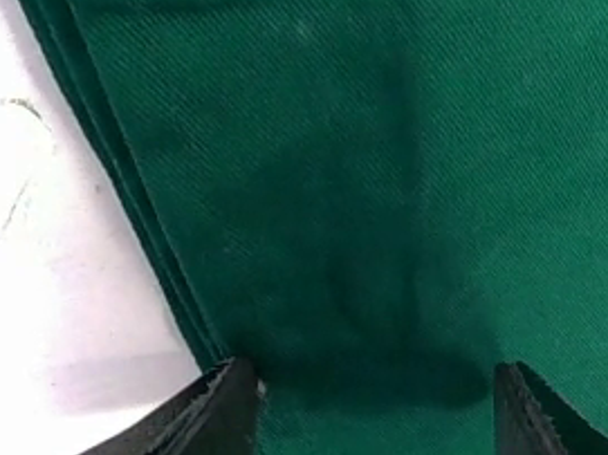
Q1. If I'm looking through this camera, how far away is point [575, 364]?
A1. around 0.163 metres

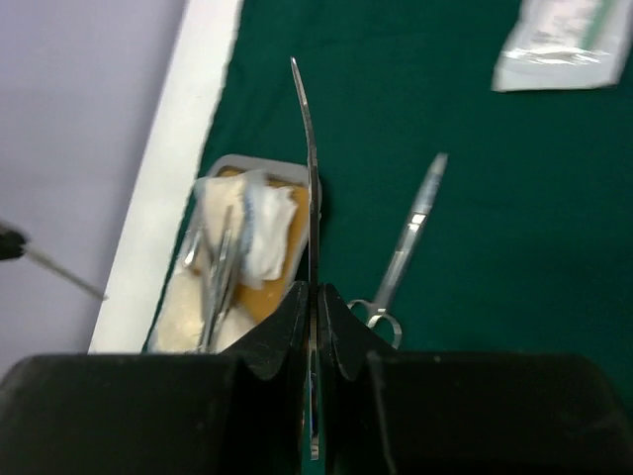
Q2. If I'm looking through this camera, how far away is point [380, 300]?
A2. around 0.259 metres

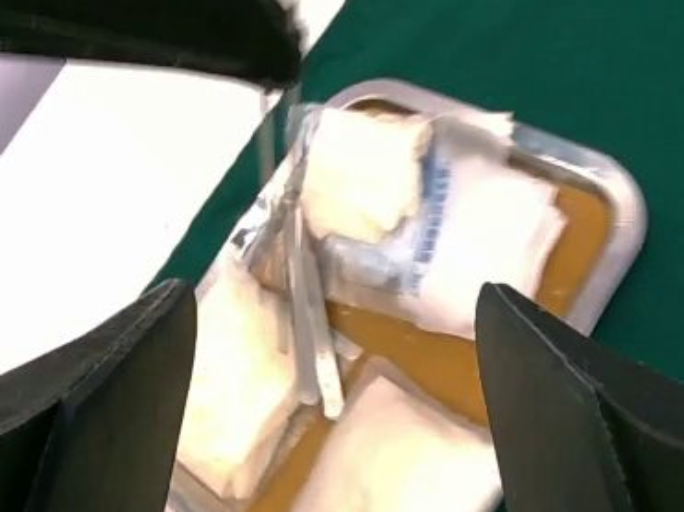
Q3. If I'm looking through this camera, how far away is point [275, 107]?
A3. around 0.430 metres

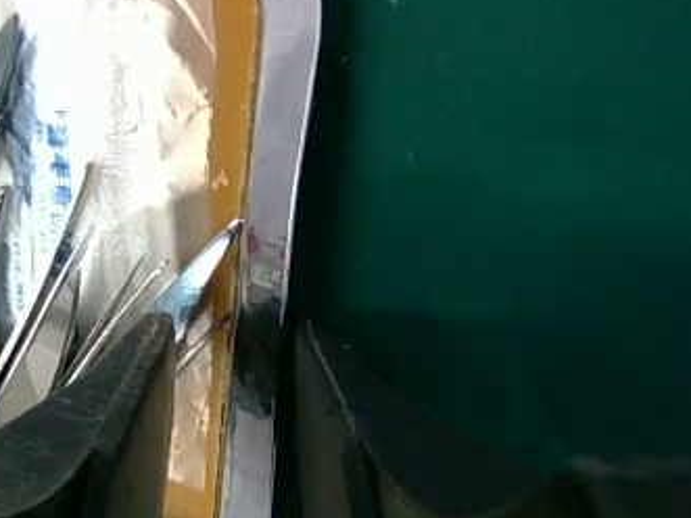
Q4. If I'm looking through this camera, how far away is point [310, 222]?
A4. around 0.151 metres

